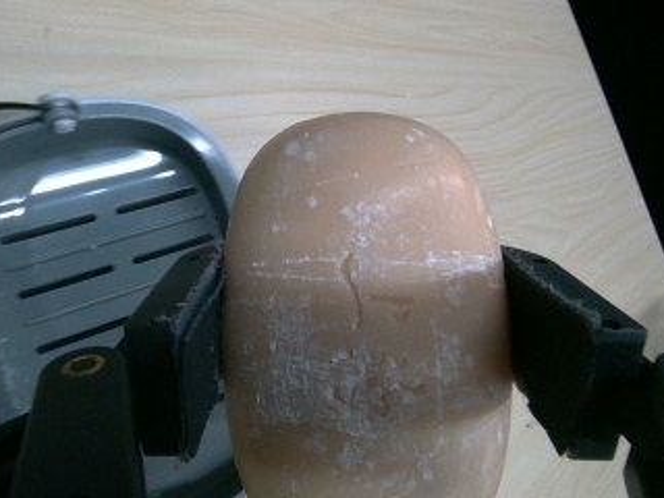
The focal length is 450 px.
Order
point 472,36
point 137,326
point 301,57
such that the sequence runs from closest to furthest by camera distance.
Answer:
point 137,326, point 301,57, point 472,36

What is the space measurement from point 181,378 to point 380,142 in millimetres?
53

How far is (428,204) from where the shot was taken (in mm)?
80

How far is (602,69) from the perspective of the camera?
1.834 ft

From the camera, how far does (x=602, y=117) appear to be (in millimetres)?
516

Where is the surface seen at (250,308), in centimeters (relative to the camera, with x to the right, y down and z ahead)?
(-1.4, 1.0, 7.9)

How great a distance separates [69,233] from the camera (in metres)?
0.16

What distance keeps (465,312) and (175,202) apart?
0.463 ft

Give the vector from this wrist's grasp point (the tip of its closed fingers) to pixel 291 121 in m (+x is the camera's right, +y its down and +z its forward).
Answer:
(-0.028, -0.074, 0.119)

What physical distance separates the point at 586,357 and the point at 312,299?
43 millimetres

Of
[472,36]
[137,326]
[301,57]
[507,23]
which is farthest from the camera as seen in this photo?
[507,23]

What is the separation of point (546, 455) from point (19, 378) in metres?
0.31

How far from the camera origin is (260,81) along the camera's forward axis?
0.23 m

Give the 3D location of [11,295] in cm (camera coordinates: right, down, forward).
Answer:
(-10.6, 1.5, 14.6)

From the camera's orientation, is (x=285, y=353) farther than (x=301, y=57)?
No

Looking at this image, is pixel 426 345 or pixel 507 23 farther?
pixel 507 23

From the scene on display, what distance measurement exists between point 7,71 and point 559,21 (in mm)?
542

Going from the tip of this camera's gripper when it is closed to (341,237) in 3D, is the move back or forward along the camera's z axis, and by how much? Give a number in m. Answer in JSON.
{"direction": "back", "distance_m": 0.036}

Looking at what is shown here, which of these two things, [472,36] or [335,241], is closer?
[335,241]

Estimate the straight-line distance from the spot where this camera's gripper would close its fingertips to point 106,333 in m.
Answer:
0.10

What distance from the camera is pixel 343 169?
0.08 meters

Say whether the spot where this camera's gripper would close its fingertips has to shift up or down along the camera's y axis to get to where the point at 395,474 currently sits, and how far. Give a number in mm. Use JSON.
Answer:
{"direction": "down", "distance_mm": 30}

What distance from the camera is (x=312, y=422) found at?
0.250 feet

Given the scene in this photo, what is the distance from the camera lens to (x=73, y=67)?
0.568 feet

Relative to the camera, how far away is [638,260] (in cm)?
47.8

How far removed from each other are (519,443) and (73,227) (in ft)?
0.92

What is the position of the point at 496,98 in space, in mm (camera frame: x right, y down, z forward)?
(137, -126, 378)
